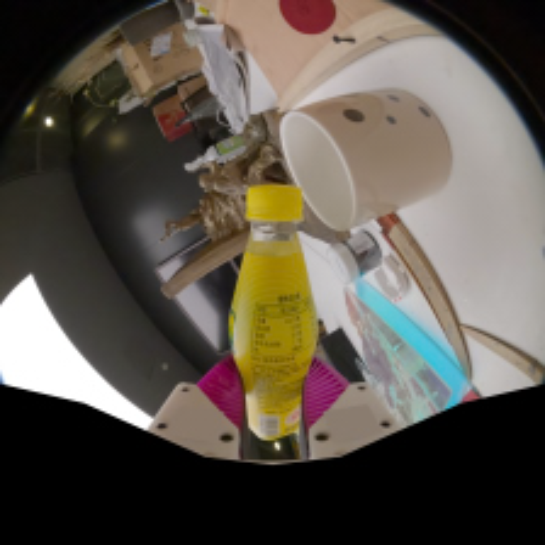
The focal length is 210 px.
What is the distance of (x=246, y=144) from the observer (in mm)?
344

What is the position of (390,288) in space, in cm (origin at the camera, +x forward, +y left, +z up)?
(26.2, -16.3, -2.3)

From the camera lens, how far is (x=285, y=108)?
0.242m

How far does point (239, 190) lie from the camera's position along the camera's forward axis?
362 millimetres

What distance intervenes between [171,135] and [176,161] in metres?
0.420

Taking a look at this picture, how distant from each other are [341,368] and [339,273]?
0.547 meters

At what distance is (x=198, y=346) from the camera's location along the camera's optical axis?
2854mm

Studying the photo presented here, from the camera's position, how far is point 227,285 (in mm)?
2512

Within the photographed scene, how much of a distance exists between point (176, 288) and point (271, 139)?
0.370 meters

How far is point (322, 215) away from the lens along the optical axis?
0.152 m

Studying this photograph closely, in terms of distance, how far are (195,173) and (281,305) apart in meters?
2.391

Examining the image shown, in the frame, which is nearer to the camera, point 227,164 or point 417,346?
point 417,346

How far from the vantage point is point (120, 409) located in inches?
45.85

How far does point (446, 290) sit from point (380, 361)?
0.261 metres

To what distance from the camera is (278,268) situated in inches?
4.05

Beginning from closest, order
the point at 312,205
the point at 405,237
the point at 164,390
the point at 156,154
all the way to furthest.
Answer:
1. the point at 312,205
2. the point at 405,237
3. the point at 156,154
4. the point at 164,390

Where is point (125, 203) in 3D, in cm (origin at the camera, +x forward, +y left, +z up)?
(197.4, 175.4, 81.5)

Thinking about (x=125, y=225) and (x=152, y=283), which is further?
(x=152, y=283)

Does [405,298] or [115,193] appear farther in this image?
[115,193]

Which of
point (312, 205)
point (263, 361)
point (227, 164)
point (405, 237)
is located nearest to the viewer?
point (263, 361)

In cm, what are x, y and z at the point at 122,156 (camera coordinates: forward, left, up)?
(174.8, 178.8, 136.8)

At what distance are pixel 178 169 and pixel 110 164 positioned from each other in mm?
991

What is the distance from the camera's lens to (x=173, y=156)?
1.922 meters
